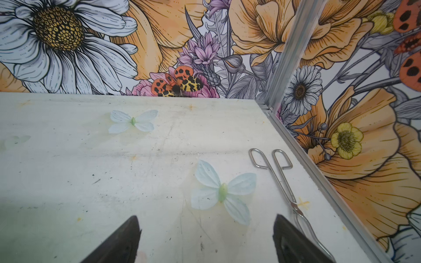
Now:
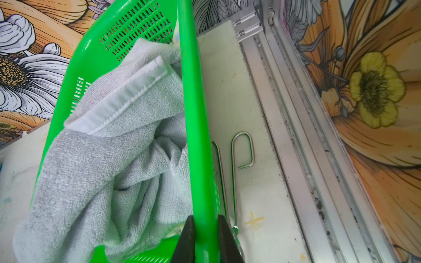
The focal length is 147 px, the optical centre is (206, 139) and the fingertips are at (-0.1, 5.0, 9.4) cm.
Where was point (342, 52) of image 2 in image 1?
[325, 125]
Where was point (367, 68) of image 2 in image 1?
[342, 130]
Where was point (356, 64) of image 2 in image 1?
[334, 129]
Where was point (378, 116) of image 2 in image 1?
[350, 151]
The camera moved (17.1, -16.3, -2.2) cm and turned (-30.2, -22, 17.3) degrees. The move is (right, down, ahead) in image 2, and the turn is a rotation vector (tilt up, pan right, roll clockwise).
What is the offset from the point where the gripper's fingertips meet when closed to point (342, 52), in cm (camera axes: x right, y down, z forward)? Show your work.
In image 1: (325, 125)
Lens distortion: small
Corrected for the turn = (325, 125) rotated by (30.2, 22, -17.3) degrees = (550, -135)
Disparity in x = 550 − 342 = 208 px
Pixels from centre = 550 − 206 = 344 px
Depth = (focal length × move right − pixels from centre × move ahead) ÷ disparity = (147 × 17.1 − 344 × (-2.2)) ÷ 208 = (2513.7 − (-756.8)) ÷ 208 = 3270.5 ÷ 208 = 15.7 cm
Right of the camera ≈ 14.5 cm
Down from the camera ≈ -8.7 cm
From the fingertips = (right, down, depth) − fingertips = (14.5, -8.7, 15.7) − (-0.1, 5.0, 9.4) = (14.6, -13.7, 6.3) cm
Between the fingers? no
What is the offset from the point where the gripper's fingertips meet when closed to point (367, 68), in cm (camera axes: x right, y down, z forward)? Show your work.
In image 1: (342, 130)
Lens distortion: small
Corrected for the turn = (342, 130) rotated by (30.2, 22, -17.3) degrees = (627, -158)
Disparity in x = 627 − 367 = 260 px
Pixels from centre = 627 − 206 = 421 px
Depth = (focal length × move right − pixels from centre × move ahead) ÷ disparity = (147 × 17.1 − 421 × (-2.2)) ÷ 260 = (2513.7 − (-926.2)) ÷ 260 = 3439.9 ÷ 260 = 13.2 cm
Right of the camera ≈ 14.4 cm
Down from the camera ≈ -6.0 cm
From the fingertips = (right, down, depth) − fingertips = (14.4, -6.0, 13.2) − (-0.1, 5.0, 9.4) = (14.5, -11.0, 3.8) cm
Between the fingers? no
